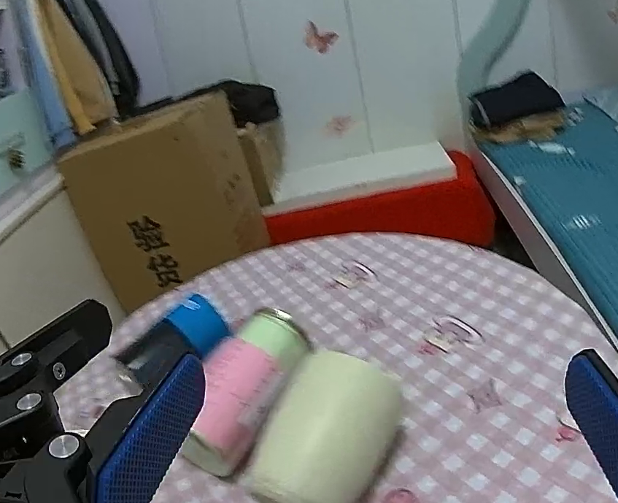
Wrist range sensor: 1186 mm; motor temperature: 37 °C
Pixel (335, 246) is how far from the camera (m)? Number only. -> 0.570
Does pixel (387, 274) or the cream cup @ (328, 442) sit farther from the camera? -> pixel (387, 274)
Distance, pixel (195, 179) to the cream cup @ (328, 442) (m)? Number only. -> 0.931
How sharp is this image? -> It is somewhat soft and blurry, including the objects on the table.
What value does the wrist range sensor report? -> 1186 mm
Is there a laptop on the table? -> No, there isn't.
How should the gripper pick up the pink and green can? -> Grip it gently around its sides, taking care not to dent it or knock the items lying beside it.
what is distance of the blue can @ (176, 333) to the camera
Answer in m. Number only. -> 0.396
